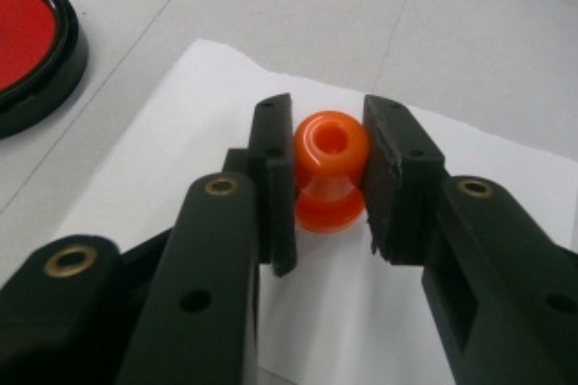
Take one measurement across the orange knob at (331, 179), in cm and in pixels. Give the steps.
True size ≈ 3.2 cm
Endpoints: (331, 111), (331, 231)
Apparent size = 231 - 111 = 120 px
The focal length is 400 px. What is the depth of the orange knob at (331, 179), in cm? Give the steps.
Depth = focal length * true size / apparent size = 400 * 3.2 / 120 = 10.7 cm
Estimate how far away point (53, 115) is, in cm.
13.3
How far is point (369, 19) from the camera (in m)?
0.17
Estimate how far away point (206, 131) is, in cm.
13.6
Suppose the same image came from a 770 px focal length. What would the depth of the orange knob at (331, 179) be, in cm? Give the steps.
Depth = focal length * true size / apparent size = 770 * 3.2 / 120 = 20.5 cm
